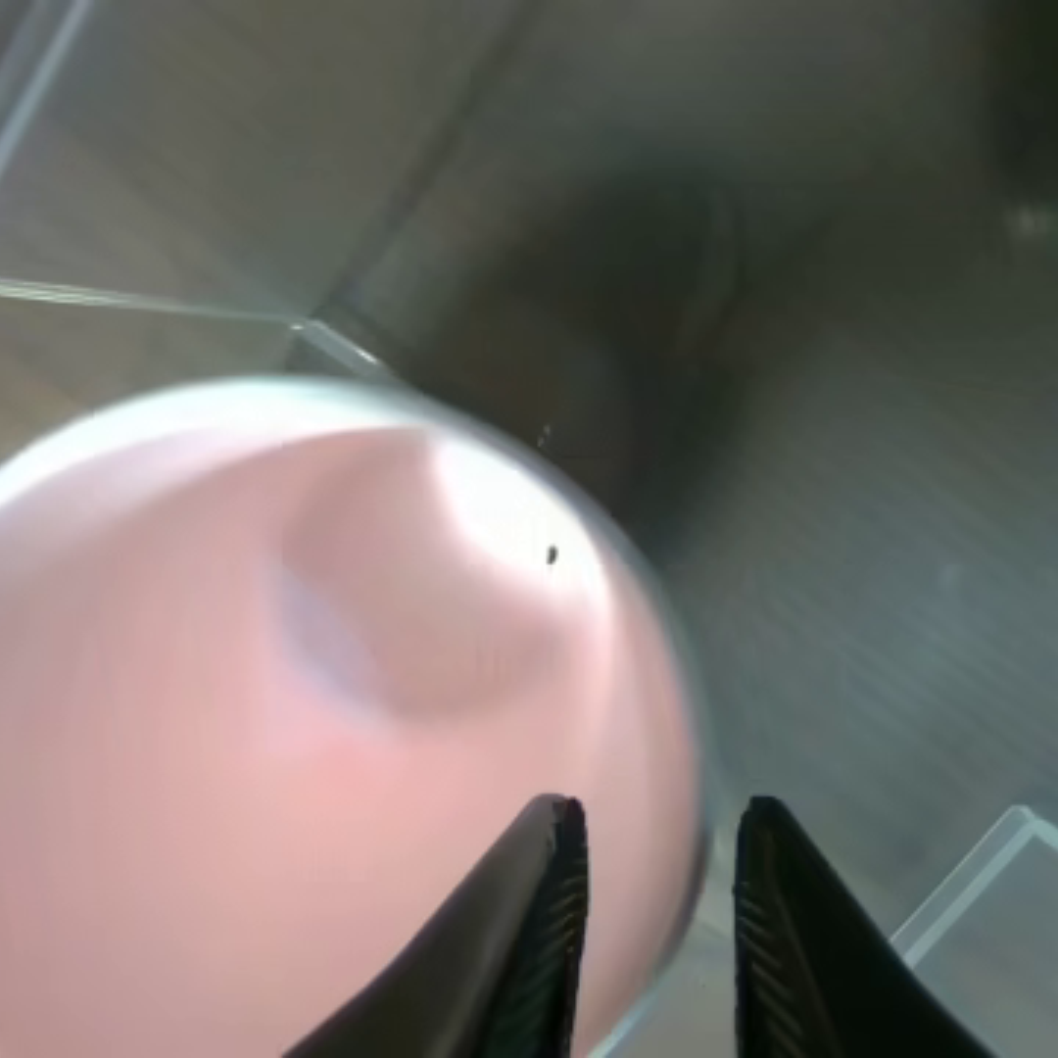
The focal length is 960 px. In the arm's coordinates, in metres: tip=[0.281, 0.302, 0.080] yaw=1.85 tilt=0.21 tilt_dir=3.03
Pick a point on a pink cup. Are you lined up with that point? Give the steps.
Pink cup: pixel (407, 650)
Where the gripper would land: (614, 598)
Offset right in the picture: about -0.034 m
Offset up in the picture: about 0.001 m
Picture right, in the arm's axes = (cos(yaw), sin(yaw)) = (cos(1.85), sin(1.85)) = (-0.276, 0.961)
Picture up, in the arm's axes = (-sin(yaw), cos(yaw)) = (-0.961, -0.276)
Move = offset right * picture right + offset up * picture up = -0.034 * (-0.276, 0.961) + 0.001 * (-0.961, -0.276) = (0.008, -0.033) m
Goal = tip + move = (0.281, 0.302) + (0.008, -0.033) = (0.289, 0.269) m
Distance to move = sqrt(0.008^2 + (-0.033)^2) = 0.034 m
Lined up (within 0.02 m)? 0.034 >= 0.02, so no
